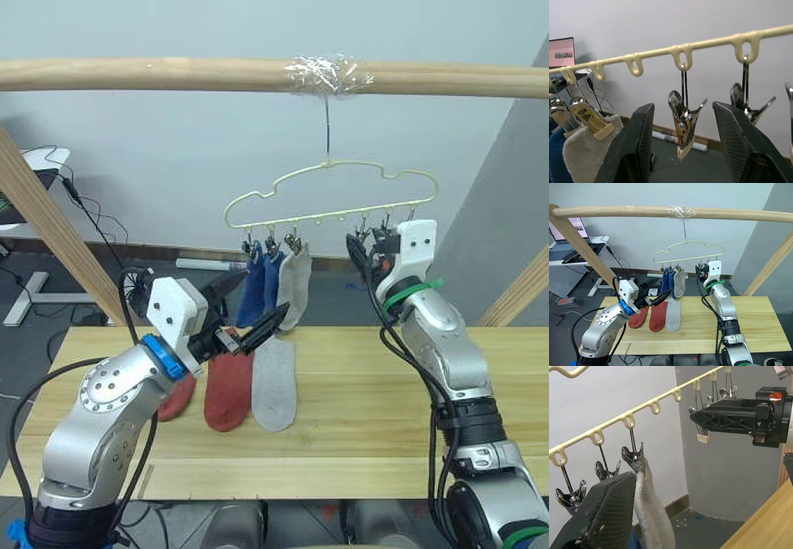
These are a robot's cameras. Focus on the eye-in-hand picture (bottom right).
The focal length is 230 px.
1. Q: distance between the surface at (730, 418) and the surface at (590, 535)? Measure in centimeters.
17.7 cm.
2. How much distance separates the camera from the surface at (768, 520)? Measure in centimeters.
39.5 cm.
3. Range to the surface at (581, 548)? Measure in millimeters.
64 mm.
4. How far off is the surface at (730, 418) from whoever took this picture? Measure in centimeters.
21.3 cm.
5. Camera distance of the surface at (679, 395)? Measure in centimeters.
29.2 cm.
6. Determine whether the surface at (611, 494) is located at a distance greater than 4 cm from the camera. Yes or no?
Yes.
